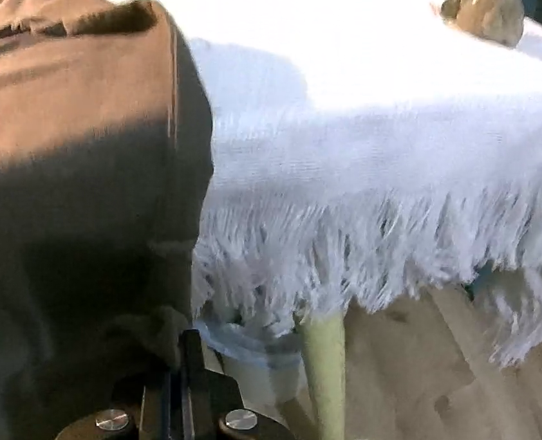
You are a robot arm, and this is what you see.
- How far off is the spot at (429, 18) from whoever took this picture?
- About 20.0 centimetres.
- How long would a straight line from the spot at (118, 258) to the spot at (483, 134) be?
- My estimate is 13.1 centimetres.
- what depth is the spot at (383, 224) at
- About 14.1 centimetres from the camera.
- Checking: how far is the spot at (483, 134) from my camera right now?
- Roughly 13.1 centimetres.
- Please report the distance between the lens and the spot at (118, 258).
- Roughly 10.3 centimetres.
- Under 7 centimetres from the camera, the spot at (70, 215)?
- No
